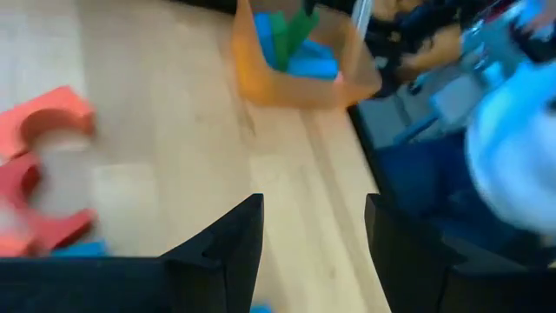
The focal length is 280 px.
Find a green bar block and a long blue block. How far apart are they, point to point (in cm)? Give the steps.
Green bar block: pixel (301, 25), depth ≈ 32.1 cm
Long blue block: pixel (314, 68), depth ≈ 35.2 cm
Difference across the image ≈ 4.3 cm
Depth difference = 35.2 − 32.1 = 3.1 cm
Straight-line distance = √(difference across the image² + depth difference²) = √(4.3² + 3.1²) = 5.3 cm
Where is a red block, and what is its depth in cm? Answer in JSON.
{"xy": [58, 109], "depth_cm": 20.3}
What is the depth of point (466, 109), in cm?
80.0
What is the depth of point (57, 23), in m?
0.254
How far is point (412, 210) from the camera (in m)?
0.817
